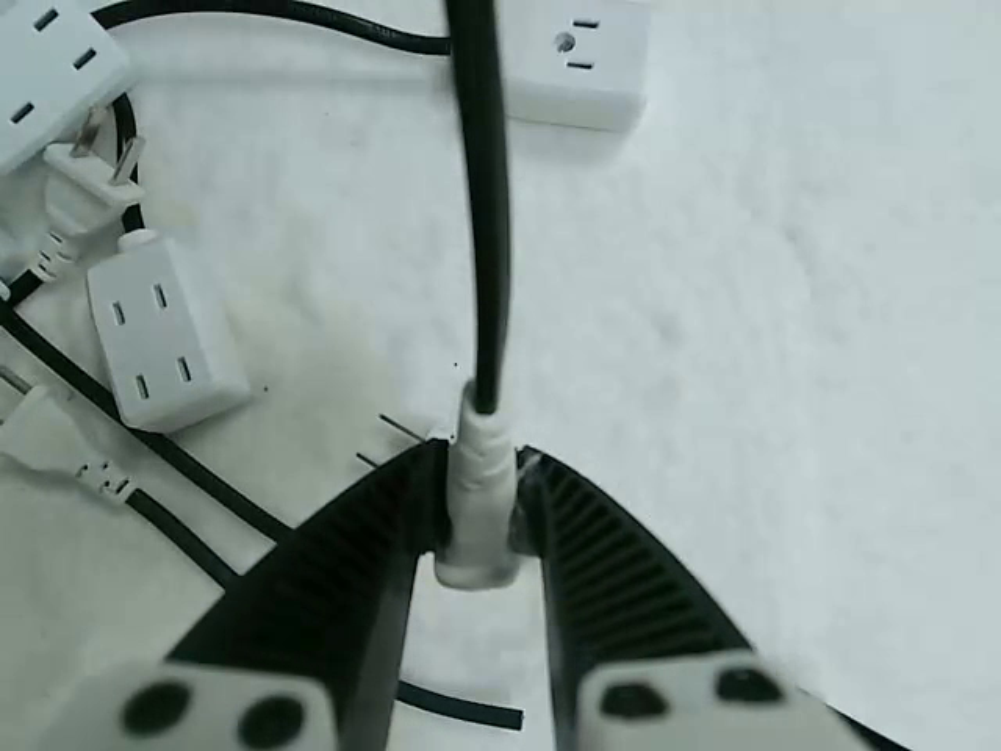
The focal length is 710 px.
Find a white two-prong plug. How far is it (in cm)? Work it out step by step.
Pixel: (473, 524)
Edge pixels: (446, 482), (515, 491)
Apparent size = √((515 - 446)² + (491 - 482)²) = 70 px
Real size ≈ 1.2 cm
Distance = focal length · real size / apparent size = 710 · 1.2 / 70 = 12.2 cm
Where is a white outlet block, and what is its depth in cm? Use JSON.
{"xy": [158, 335], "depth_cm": 19.0}
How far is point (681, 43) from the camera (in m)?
0.213
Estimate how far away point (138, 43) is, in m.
0.220
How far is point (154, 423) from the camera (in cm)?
19.1
